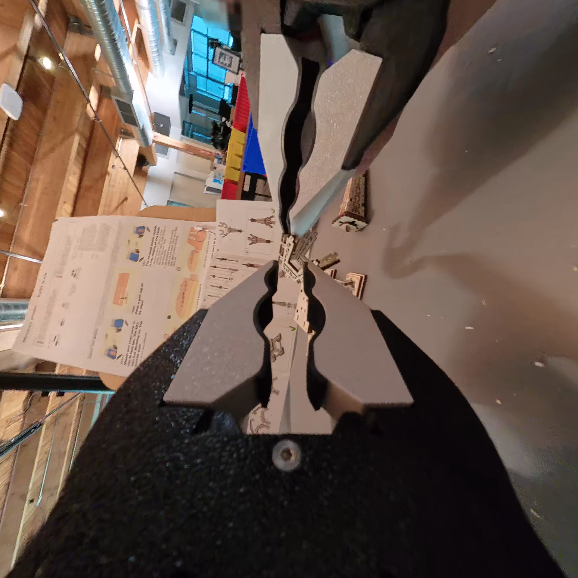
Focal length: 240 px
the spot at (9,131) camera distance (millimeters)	3003
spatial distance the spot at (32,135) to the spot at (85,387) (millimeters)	4663
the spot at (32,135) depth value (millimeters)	3360
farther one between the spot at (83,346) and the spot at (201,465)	spot at (83,346)
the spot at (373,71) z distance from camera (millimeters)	94
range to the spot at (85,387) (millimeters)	685
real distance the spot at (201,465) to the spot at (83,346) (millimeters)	529
